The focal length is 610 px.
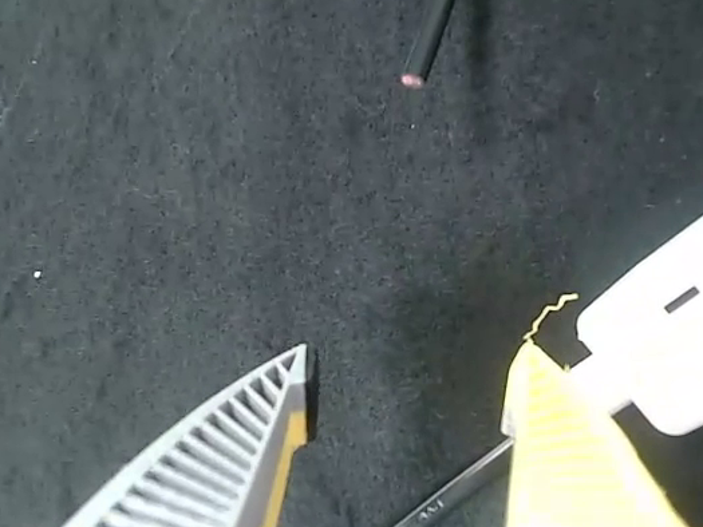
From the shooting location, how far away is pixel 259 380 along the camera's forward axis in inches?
4.37

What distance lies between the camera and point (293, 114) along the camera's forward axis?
0.515ft

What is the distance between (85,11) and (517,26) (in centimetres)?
12.3

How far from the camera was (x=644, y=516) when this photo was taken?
0.261 feet

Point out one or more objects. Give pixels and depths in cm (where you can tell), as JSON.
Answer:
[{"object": "thin cord", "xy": [411, 524]}, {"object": "white outlet socket", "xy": [684, 319], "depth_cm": 11.3}]

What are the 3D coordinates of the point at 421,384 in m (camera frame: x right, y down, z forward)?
(0.016, 0.029, 0.144)

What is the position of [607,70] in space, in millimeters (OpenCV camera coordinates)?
(56, -42, 135)

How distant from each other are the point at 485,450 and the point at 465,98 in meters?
0.081

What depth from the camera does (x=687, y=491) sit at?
0.126 m

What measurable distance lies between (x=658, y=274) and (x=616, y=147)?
0.107 ft

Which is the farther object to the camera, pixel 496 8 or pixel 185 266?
pixel 185 266

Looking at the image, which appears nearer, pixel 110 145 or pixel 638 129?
pixel 638 129

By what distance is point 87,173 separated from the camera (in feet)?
0.576

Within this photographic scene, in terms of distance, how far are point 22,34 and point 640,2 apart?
0.171 m

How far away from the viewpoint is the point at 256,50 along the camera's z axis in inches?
6.34

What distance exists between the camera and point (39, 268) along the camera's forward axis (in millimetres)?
179

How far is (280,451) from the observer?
10.1 cm
